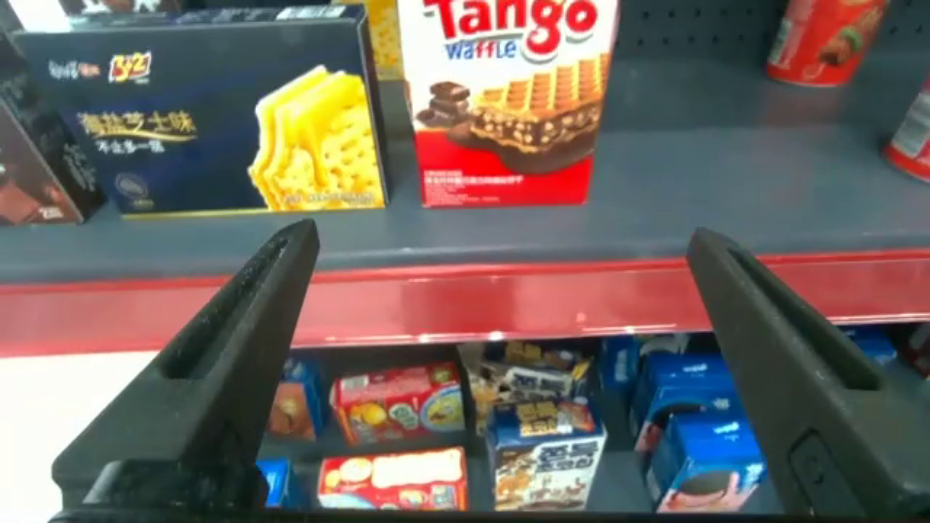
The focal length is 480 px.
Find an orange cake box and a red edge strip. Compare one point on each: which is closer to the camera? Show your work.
Orange cake box: pixel (395, 404), depth ≈ 58.8 cm
Red edge strip: pixel (443, 304), depth ≈ 26.1 cm
Comparison: 26.1 < 58.8
Closer to the camera: red edge strip
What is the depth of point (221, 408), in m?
0.076
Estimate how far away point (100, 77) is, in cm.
23.2
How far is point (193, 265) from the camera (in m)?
0.262
